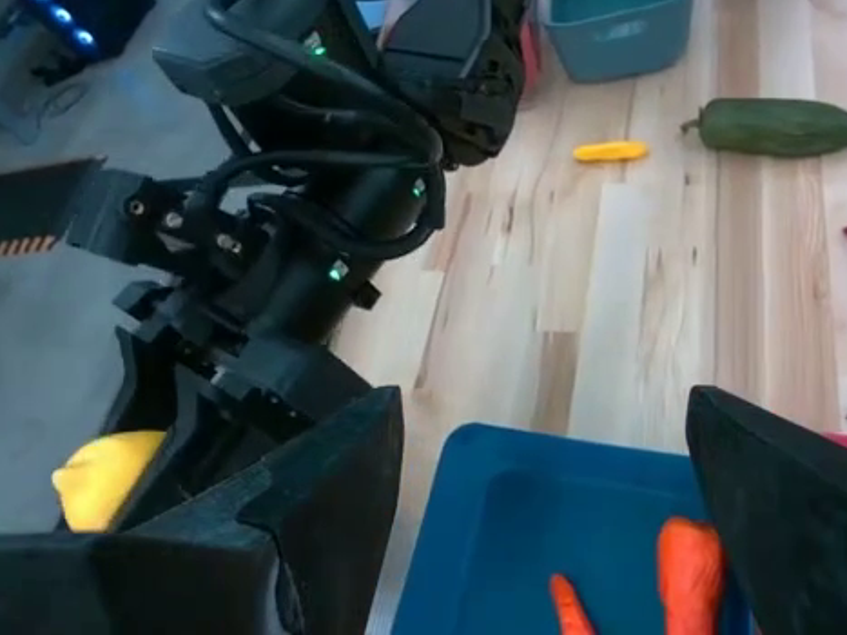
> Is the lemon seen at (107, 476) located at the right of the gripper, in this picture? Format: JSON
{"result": false}
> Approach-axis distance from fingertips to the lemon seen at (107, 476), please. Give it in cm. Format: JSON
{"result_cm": 9.3}
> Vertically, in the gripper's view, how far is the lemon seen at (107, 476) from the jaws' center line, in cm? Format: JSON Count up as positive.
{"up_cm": -8.0}
